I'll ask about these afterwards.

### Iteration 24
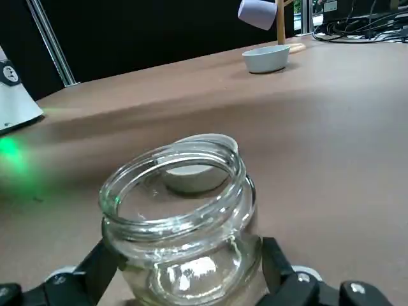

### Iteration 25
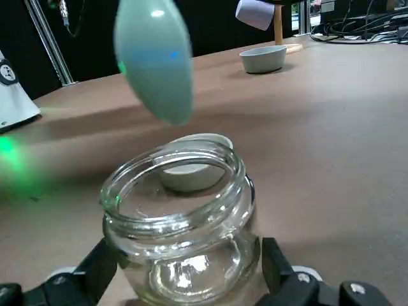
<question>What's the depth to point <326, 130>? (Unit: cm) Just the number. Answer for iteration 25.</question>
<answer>28.2</answer>
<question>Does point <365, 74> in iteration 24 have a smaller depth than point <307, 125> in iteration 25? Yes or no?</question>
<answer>no</answer>

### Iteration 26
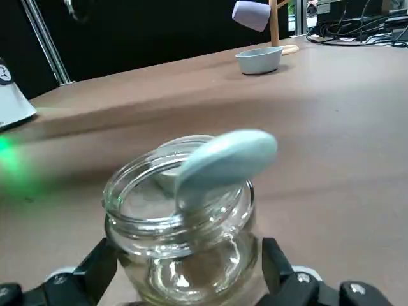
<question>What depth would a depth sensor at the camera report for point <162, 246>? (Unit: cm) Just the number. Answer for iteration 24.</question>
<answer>11.9</answer>
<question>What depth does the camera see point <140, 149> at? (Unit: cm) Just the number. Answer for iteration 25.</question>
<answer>34.0</answer>
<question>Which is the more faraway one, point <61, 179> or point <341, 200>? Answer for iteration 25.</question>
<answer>point <61, 179></answer>
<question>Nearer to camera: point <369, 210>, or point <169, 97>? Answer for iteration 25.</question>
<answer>point <369, 210></answer>
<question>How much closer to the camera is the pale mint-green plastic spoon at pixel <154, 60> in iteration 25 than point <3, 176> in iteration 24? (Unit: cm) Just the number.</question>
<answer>16.8</answer>
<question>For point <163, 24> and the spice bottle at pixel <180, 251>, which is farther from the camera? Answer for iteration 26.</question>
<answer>point <163, 24></answer>
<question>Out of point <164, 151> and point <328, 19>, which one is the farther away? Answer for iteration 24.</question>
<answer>point <328, 19></answer>
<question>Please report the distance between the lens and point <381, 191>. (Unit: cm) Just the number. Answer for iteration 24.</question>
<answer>18.1</answer>
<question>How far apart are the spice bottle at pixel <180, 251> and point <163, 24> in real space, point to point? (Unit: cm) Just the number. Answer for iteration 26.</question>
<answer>117.5</answer>
